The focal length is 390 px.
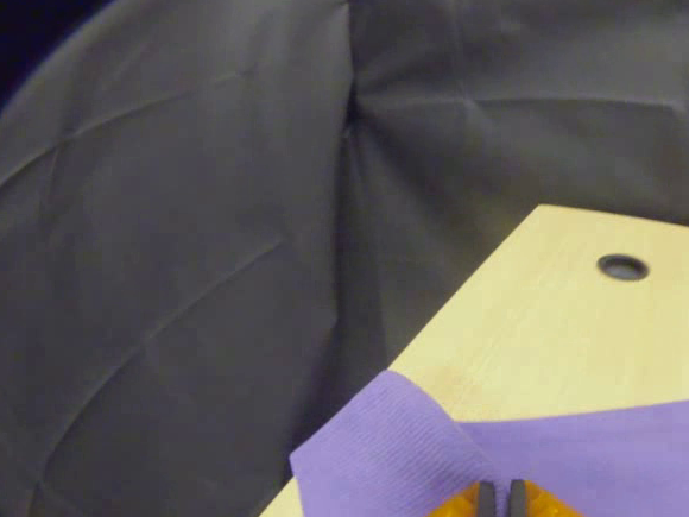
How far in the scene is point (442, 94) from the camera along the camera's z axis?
0.654 m

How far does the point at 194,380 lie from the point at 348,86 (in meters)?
0.723

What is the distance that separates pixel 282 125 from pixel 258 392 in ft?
1.913

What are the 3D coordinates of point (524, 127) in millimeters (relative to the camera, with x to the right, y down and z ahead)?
(272, -261, 555)

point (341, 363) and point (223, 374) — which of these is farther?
point (341, 363)

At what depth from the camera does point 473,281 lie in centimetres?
39.3

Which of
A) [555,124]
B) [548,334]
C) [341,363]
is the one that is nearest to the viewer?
[548,334]

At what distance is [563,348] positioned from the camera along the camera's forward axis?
258mm

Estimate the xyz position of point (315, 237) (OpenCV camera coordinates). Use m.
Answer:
(-0.063, -0.051, 0.808)

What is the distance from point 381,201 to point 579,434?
78.7cm

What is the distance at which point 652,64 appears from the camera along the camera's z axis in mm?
345

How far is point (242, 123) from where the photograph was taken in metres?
0.645

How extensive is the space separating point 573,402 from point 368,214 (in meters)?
0.780

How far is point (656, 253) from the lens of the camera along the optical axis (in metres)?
0.346

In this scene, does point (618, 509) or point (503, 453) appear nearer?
point (618, 509)

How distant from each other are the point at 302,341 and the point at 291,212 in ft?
0.998

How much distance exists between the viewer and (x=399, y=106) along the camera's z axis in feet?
2.442

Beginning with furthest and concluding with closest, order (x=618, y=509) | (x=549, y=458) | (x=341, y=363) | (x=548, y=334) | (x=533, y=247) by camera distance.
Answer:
(x=341, y=363)
(x=533, y=247)
(x=548, y=334)
(x=549, y=458)
(x=618, y=509)

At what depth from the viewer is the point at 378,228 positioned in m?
0.949

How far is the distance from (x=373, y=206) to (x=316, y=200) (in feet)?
0.617

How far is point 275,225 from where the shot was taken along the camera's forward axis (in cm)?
73.6

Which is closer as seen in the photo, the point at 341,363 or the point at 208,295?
the point at 208,295

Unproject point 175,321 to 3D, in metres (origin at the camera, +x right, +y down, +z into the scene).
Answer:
(-0.302, 0.100, 0.608)
